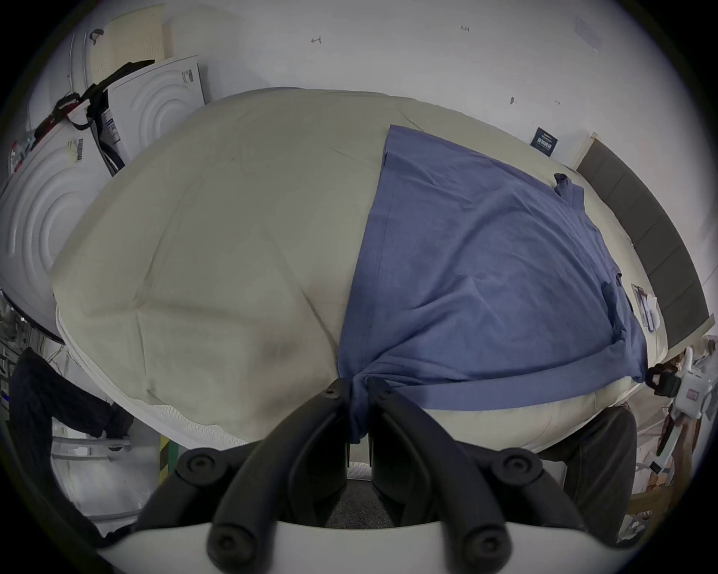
Find the depth of the point at 400,318. 6.2 inches.
How far is the point at 412,158 from where the picture was taken? 11.5 inches.
In this image, which is closer: the point at 512,163 or the point at 524,287? The point at 524,287.
Report the depth value at the point at 289,257. 7.0 inches.
between the point at 352,120 and the point at 271,444 which is further from camera The point at 352,120.
Can you measure the point at 400,318 to the point at 289,257? 4.2 inches.
